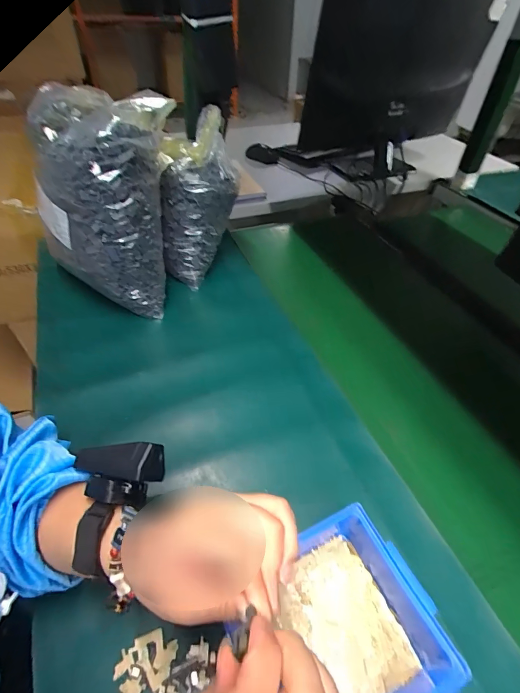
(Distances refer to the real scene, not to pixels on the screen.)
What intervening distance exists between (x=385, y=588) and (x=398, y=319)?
0.437m

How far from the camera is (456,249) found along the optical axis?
0.724m

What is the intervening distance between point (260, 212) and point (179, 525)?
2.465 ft

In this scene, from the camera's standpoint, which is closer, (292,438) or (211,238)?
(292,438)

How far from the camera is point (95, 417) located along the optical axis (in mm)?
433

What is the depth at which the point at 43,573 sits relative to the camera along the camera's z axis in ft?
0.901

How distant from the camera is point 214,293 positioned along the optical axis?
0.600 metres

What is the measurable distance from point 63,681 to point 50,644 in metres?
0.031

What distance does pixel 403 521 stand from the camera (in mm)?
349

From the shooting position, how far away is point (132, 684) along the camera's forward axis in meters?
0.266

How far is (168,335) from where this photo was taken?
53.1 cm

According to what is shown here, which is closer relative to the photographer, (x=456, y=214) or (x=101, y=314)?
(x=101, y=314)

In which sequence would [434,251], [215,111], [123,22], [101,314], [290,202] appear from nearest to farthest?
[215,111] < [101,314] < [434,251] < [290,202] < [123,22]

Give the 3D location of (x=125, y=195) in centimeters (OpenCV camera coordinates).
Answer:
(-16.8, -19.0, 44.2)

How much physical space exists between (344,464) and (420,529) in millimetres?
91

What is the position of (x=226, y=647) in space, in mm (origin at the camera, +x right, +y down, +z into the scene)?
(-16, 146, 171)

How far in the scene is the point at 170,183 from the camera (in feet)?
1.731

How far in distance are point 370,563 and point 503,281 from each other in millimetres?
597

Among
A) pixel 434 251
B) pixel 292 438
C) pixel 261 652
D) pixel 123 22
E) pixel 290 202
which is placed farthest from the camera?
pixel 123 22

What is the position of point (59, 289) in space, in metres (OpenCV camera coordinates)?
(-0.331, -0.095, 0.581)

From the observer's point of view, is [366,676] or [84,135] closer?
[366,676]

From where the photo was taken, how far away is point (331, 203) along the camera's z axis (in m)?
0.865

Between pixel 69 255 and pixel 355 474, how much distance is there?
48.2 centimetres
